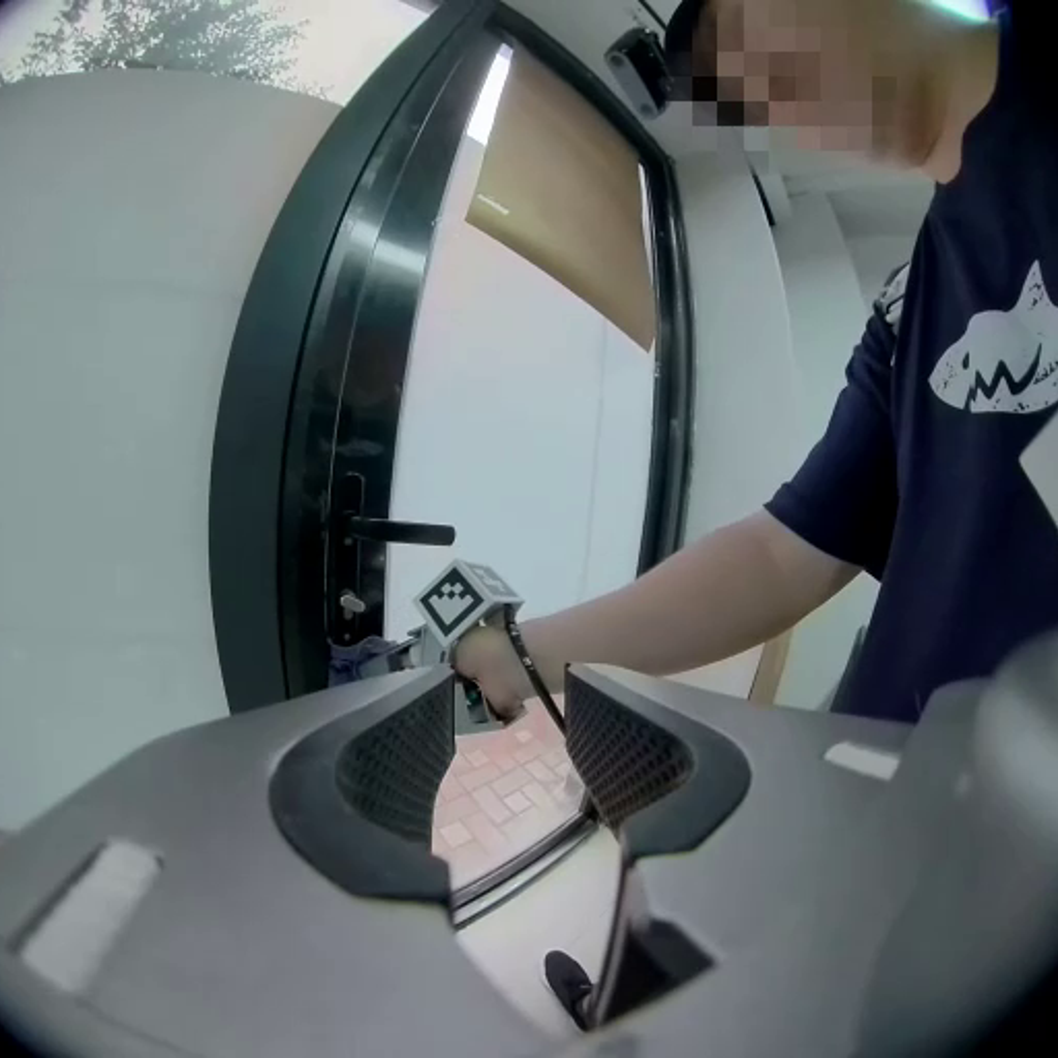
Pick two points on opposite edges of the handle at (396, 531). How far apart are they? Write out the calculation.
Real span ~ 12.2 cm
Edges: (345, 526), (456, 538)
Span in pixels = sqrt((456 - 345)**2 + (538 - 526)**2) = 112 px
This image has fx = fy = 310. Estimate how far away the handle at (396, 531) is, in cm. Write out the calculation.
Distance = focal length * real span / span in pixels = 310 * 12.2 / 112 = 33.8 cm
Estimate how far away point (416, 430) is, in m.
0.383
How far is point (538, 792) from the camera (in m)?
0.964
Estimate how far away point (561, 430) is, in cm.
54.4
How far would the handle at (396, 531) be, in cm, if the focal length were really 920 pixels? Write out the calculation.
Distance = focal length * real span / span in pixels = 920 * 12.2 / 112 = 100.2 cm
